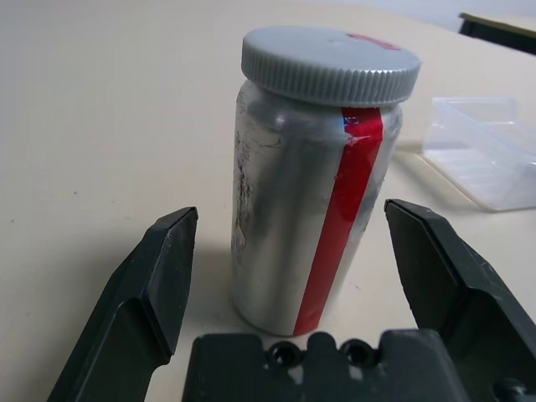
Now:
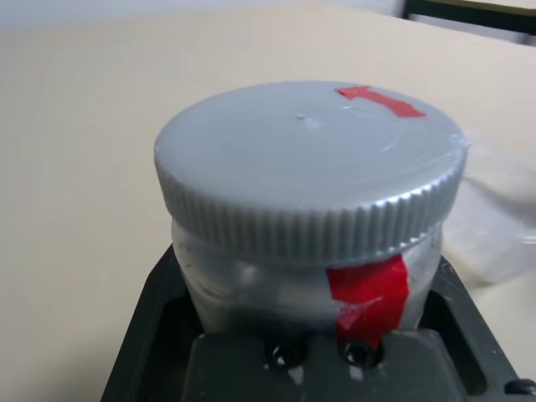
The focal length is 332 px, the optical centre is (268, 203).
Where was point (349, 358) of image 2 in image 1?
on the gripper
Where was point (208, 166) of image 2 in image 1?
moved
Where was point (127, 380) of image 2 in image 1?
on the gripper
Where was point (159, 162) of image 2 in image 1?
moved
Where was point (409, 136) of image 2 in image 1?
moved
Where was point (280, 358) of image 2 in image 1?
on the gripper
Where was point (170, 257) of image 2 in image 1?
on the gripper
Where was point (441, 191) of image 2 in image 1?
on the gripper
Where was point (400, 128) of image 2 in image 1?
moved
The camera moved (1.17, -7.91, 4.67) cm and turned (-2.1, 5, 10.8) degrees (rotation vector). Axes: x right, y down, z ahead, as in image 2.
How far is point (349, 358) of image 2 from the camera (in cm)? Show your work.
Match in image 1: it moves with the camera, so can't triangulate
Depth ~ 6.0 cm
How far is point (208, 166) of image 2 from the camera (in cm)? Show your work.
Match in image 1: it moved, so can't triangulate
Depth ~ 6.1 cm
